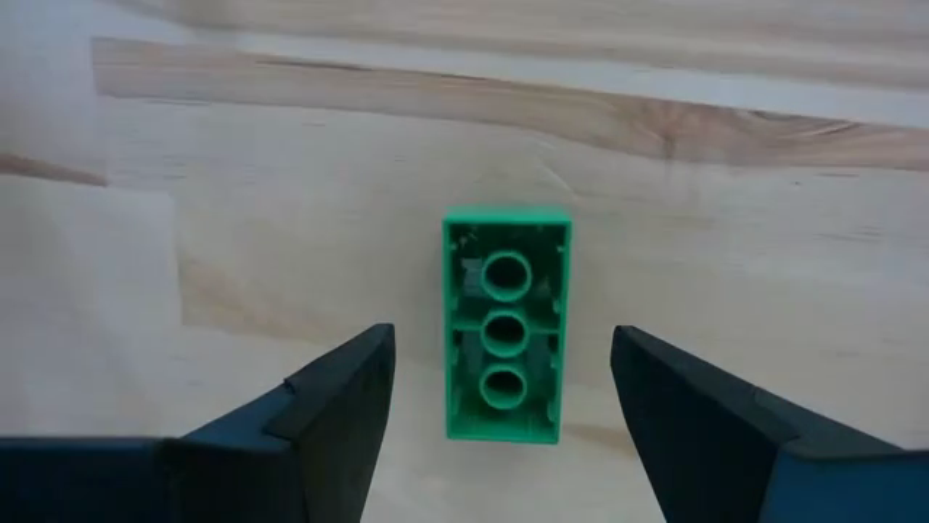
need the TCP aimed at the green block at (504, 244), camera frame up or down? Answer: Up.
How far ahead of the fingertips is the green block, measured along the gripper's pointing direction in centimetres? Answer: 2.3 cm.
